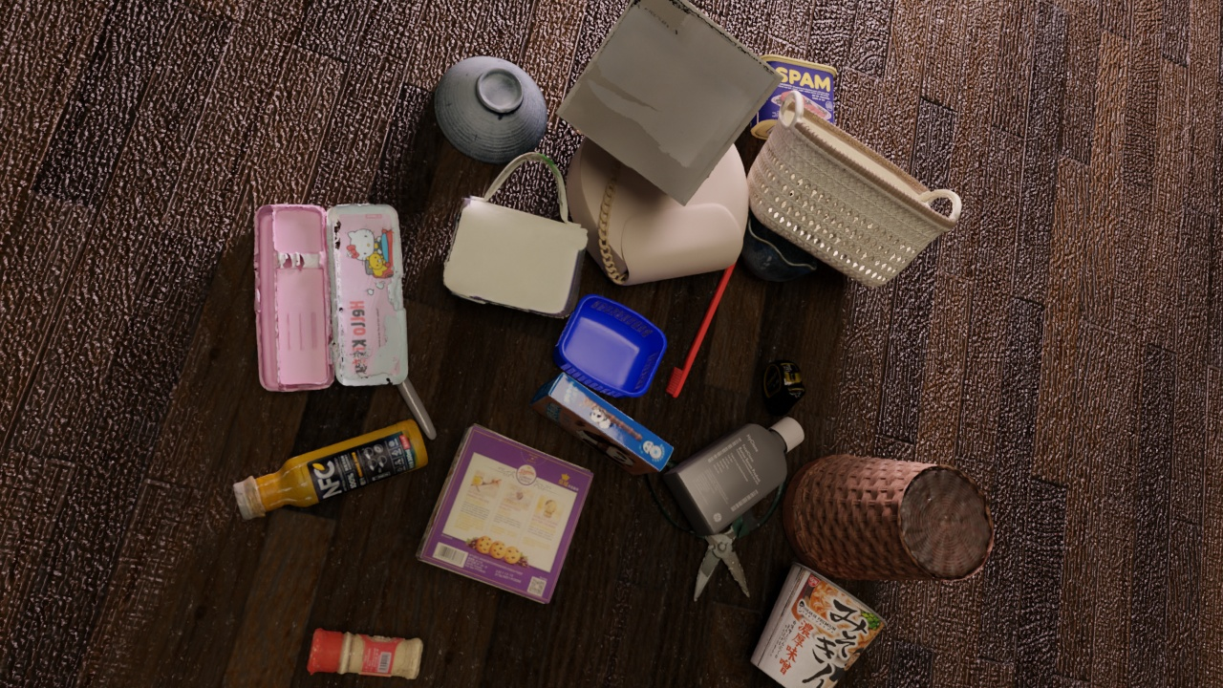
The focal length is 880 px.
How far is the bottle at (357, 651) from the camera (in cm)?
87.8
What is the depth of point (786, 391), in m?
1.05
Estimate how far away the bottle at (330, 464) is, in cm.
89.4
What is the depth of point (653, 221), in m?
0.99
